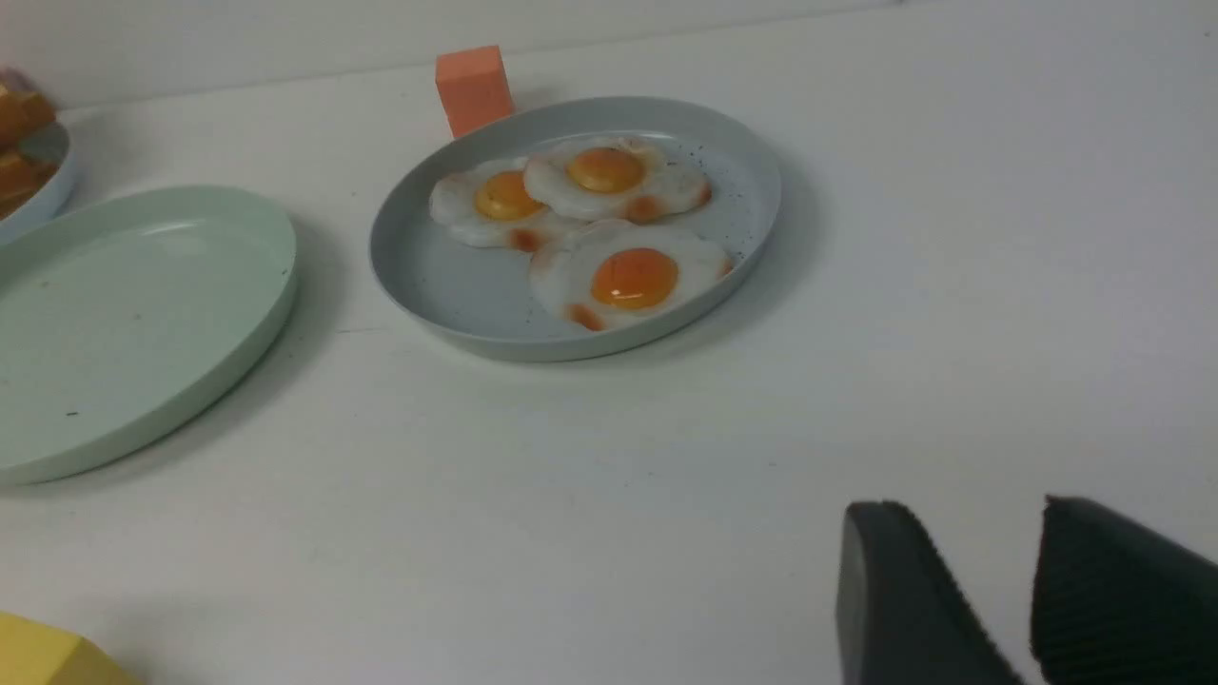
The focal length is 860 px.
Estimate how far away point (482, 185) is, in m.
0.433
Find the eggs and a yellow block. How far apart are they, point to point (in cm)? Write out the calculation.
Eggs: at (633, 276), depth ≈ 35.8 cm
Yellow block: at (47, 656), depth ≈ 23.6 cm
Gap across the image ≈ 19.8 cm
Depth gap = 35.8 - 23.6 = 12.2 cm
Straight-line distance = sqrt(gap across the image^2 + depth gap^2) = sqrt(19.8^2 + 12.2^2) = 23.3 cm
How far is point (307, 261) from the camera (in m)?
0.425
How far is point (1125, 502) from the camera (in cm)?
26.4
